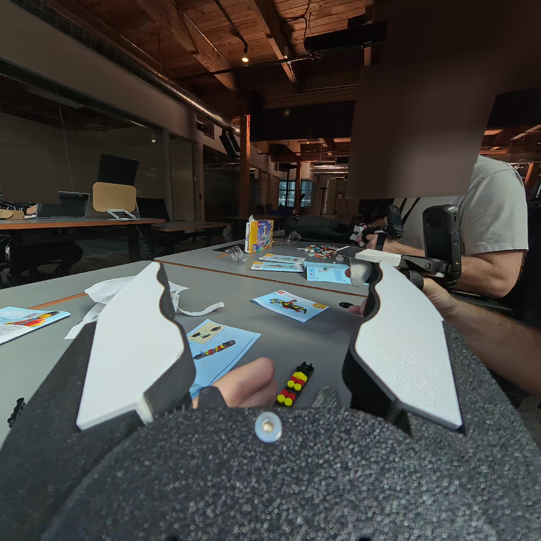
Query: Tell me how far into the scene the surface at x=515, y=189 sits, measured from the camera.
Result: Depth: 0.6 meters.
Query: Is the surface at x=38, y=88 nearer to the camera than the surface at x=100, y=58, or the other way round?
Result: The surface at x=38, y=88 is closest.
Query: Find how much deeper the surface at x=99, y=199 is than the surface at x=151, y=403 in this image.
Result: Roughly 1.8 meters farther from the camera.
